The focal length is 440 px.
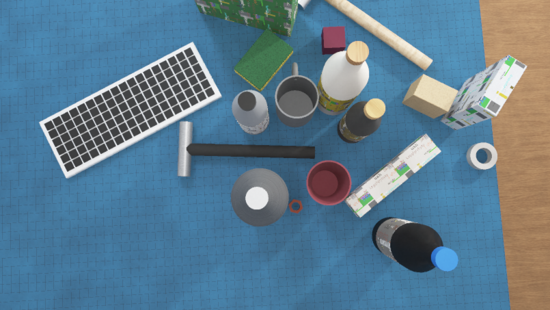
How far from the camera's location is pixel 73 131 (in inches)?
35.24

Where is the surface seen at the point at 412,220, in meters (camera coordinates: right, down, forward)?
(0.277, 0.131, 0.888)

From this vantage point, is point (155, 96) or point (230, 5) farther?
point (155, 96)

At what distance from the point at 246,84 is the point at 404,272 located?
498 millimetres

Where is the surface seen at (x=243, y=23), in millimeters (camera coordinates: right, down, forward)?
(-66, -275, 919)

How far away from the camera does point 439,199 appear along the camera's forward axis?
0.890m

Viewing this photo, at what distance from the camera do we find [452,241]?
2.898ft

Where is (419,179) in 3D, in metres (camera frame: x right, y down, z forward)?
(0.295, 0.050, 0.894)

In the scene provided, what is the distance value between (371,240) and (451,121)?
0.935 feet

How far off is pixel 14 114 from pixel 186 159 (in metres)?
0.381

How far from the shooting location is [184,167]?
2.876 ft

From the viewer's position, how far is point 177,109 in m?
0.896

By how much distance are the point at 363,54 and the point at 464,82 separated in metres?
0.402

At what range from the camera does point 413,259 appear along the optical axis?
0.668 meters

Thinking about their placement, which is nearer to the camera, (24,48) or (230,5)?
(230,5)

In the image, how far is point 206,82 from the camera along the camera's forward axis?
0.899 m

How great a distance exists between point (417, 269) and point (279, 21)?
515 mm

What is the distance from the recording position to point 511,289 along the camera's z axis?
66.03 inches

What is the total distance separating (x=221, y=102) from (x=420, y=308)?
0.577 m

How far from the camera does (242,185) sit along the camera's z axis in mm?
638
